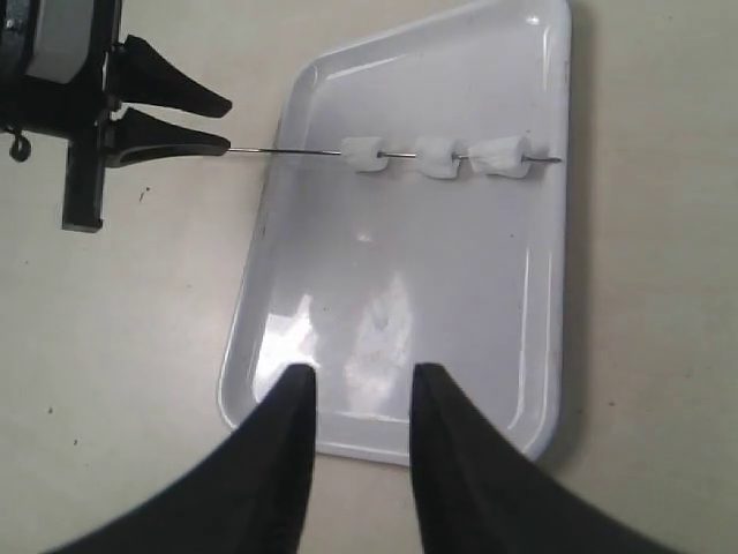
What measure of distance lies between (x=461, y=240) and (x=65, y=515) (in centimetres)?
31.7

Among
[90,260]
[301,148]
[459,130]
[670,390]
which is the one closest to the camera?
[670,390]

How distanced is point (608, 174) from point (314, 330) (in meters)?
0.173

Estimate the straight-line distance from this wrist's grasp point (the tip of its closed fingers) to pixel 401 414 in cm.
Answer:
16.2

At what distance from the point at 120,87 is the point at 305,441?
289 mm

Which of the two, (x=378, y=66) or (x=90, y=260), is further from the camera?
(x=90, y=260)

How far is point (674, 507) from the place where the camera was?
205 millimetres

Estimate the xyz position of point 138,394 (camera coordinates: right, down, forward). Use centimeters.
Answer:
(-15.3, 9.5, 38.5)

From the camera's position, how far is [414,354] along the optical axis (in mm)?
282

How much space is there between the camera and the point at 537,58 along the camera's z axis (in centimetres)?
30.9

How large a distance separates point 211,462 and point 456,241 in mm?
228

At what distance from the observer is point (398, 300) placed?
0.299 m

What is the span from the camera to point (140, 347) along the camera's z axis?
1.322 ft

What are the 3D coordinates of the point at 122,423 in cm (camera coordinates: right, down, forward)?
(-16.3, 11.3, 38.2)

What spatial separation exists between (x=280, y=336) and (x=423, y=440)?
0.241 m

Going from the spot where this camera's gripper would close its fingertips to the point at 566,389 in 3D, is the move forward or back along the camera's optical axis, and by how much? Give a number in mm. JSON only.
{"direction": "forward", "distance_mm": 120}

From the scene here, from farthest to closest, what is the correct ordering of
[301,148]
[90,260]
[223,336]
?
[90,260]
[301,148]
[223,336]

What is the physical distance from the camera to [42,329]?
481 millimetres

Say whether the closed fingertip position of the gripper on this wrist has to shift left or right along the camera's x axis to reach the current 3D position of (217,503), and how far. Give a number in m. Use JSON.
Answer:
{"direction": "left", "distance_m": 0.017}

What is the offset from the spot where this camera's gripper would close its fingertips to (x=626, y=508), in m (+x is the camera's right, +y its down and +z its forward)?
(0.097, 0.063, 0.093)

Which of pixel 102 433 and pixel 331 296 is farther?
pixel 102 433

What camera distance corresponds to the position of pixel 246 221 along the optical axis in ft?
1.294

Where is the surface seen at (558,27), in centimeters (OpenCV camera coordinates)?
(10.1, -12.0, 30.3)

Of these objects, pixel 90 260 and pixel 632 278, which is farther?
pixel 90 260

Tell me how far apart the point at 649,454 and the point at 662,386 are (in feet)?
0.086

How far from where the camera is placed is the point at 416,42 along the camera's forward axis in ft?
1.187

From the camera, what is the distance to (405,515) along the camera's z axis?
25.5 cm
